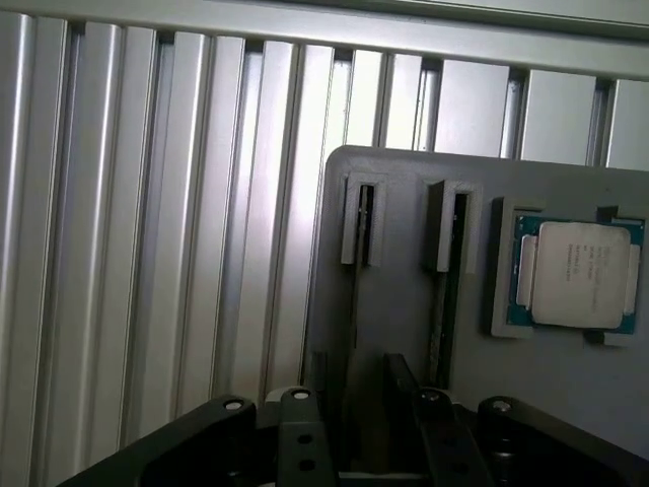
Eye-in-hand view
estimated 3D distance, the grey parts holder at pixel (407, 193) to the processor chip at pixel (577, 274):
8 cm
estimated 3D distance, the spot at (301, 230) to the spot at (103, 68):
12 cm
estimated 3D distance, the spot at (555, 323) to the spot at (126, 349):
19 cm
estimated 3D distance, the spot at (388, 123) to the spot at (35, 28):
17 cm
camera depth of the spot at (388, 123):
18 cm
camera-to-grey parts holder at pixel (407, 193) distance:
17 cm
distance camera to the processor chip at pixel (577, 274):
16 cm
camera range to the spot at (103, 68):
18 cm
